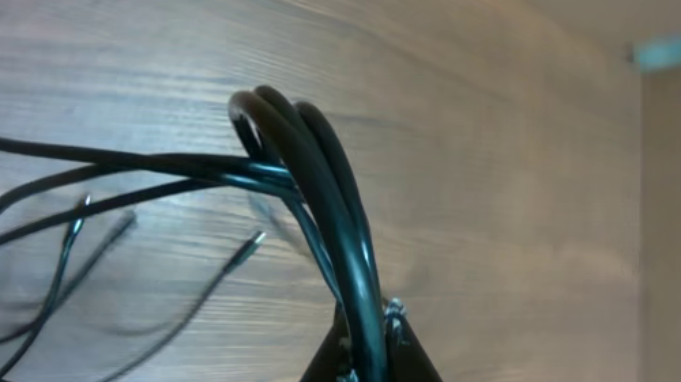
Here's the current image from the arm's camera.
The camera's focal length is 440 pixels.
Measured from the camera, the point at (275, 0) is 18 inches away.
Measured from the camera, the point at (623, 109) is 30 inches away.
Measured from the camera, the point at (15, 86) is 14 inches away.
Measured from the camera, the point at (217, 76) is 17 inches away.
